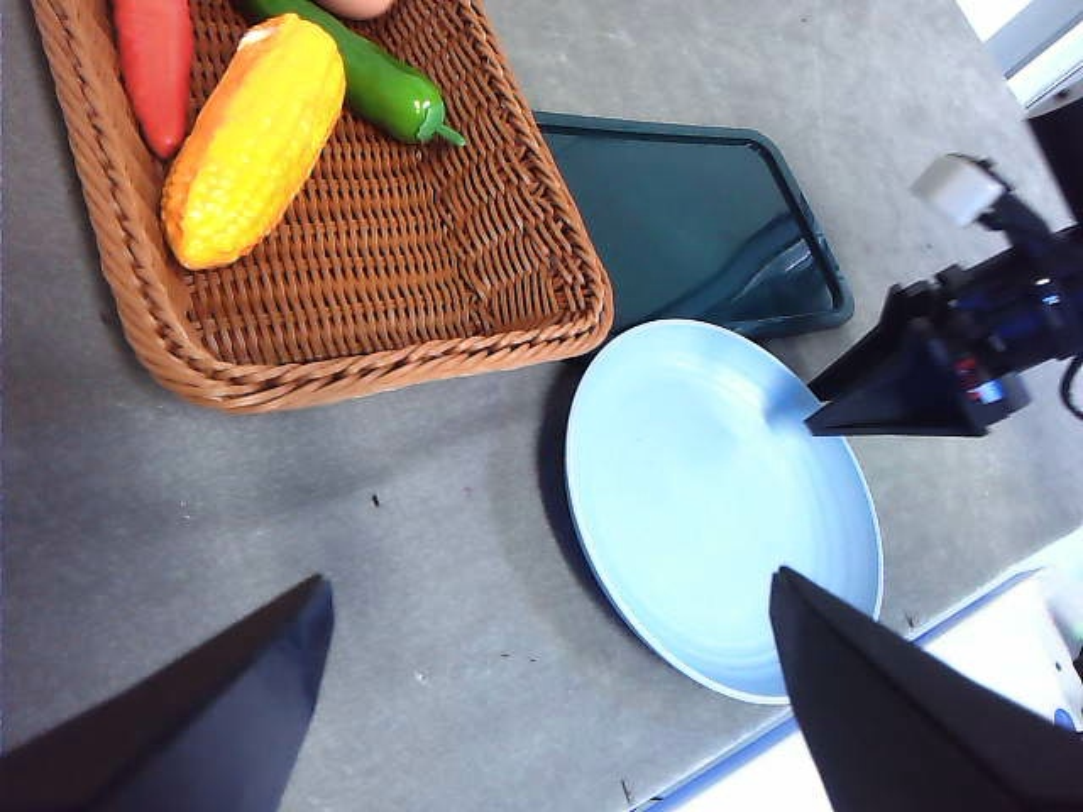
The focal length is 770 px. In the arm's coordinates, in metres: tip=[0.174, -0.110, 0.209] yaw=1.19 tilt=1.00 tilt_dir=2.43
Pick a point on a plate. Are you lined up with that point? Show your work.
Plate: at (704, 486)
Spot straight below the gripper: (310, 759)
Gap right in the image ≈ 0.185 m
Gap up in the image ≈ 0.144 m
Image right, in the arm's axes = (cos(yaw), sin(yaw)) = (cos(1.19), sin(1.19)) = (0.372, 0.928)
Image up, in the arm's axes = (-sin(yaw), cos(yaw)) = (-0.928, 0.372)
Move = gap right × image right + gap up × image up = 0.185 × (0.372, 0.928) + 0.144 × (-0.928, 0.372) = (-0.065, 0.225) m
New position = tip + move = (0.174, -0.110) + (-0.065, 0.225) = (0.109, 0.115) m
Distance to move = √((-0.065)² + 0.225²) = 0.234 m
Lined up (within 0.02 m)? 0.234 ≥ 0.02, so no
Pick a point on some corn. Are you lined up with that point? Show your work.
Corn: at (264, 126)
Spot straight below the gripper: (310, 759)
Gap right in the image ≈ -0.067 m
Gap up in the image ≈ 0.214 m
Image right, in the arm's axes = (cos(yaw), sin(yaw)) = (cos(1.19), sin(1.19)) = (0.372, 0.928)
Image up, in the arm's axes = (-sin(yaw), cos(yaw)) = (-0.928, 0.372)
Move = gap right × image right + gap up × image up = -0.067 × (0.372, 0.928) + 0.214 × (-0.928, 0.372) = (-0.224, 0.017) m
New position = tip + move = (0.174, -0.110) + (-0.224, 0.017) = (-0.050, -0.093) m
Distance to move = √((-0.224)² + 0.017²) = 0.225 m
Lined up (within 0.02 m)? 0.225 ≥ 0.02, so no
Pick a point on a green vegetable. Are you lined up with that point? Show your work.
Green vegetable: at (390, 92)
Spot straight below the gripper: (310, 759)
Gap right in the image ≈ -0.021 m, ignoring height (the point only appears right of the landing spot because of the viewpoint)
Gap up in the image ≈ 0.279 m
Image right, in the arm's axes = (cos(yaw), sin(yaw)) = (cos(1.19), sin(1.19)) = (0.372, 0.928)
Image up, in the arm's axes = (-sin(yaw), cos(yaw)) = (-0.928, 0.372)
Move = gap right × image right + gap up × image up = -0.021 × (0.372, 0.928) + 0.279 × (-0.928, 0.372) = (-0.267, 0.084) m
New position = tip + move = (0.174, -0.110) + (-0.267, 0.084) = (-0.093, -0.026) m
Distance to move = √((-0.267)² + 0.084²) = 0.280 m
Lined up (within 0.02 m)? 0.280 ≥ 0.02, so no
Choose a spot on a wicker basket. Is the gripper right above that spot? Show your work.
Wicker basket: at (418, 263)
Spot straight below the gripper: (310, 759)
Gap right in the image ≈ 0.011 m
Gap up in the image ≈ 0.215 m
Image right, in the arm's axes = (cos(yaw), sin(yaw)) = (cos(1.19), sin(1.19)) = (0.372, 0.928)
Image up, in the arm's axes = (-sin(yaw), cos(yaw)) = (-0.928, 0.372)
Move = gap right × image right + gap up × image up = 0.011 × (0.372, 0.928) + 0.215 × (-0.928, 0.372) = (-0.195, 0.090) m
New position = tip + move = (0.174, -0.110) + (-0.195, 0.090) = (-0.021, -0.020) m
Distance to move = √((-0.195)² + 0.090²) = 0.215 m
Lined up (within 0.02 m)? 0.215 ≥ 0.02, so no
